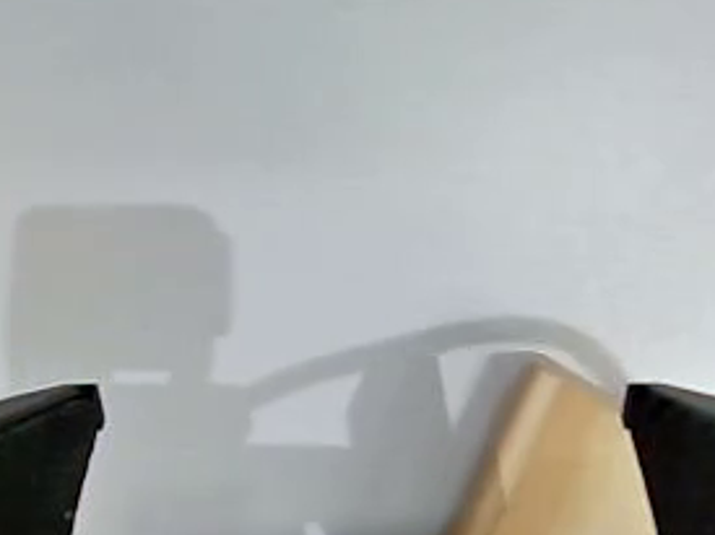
**Along the viewing direction, how far away is the spot at pixel (646,175) in centimeters?**
Roughly 16.2 cm.

**Camera-to-spot at pixel (133,149) range in centimeters?**
It's 17.7 cm away.

**From the camera, how far is the spot at pixel (594,172) in centimeters?**
Around 16.3 cm.

**Does the spot at pixel (110,219) sit beyond the 40 cm mark from the camera?**
No.

**Please report the distance between the lens and the spot at pixel (185,193). (in centimeters)**
17.4 cm from the camera.

**From this vantage point, how far off is the spot at pixel (321,528) in centimeters?**
16.2 cm or so.

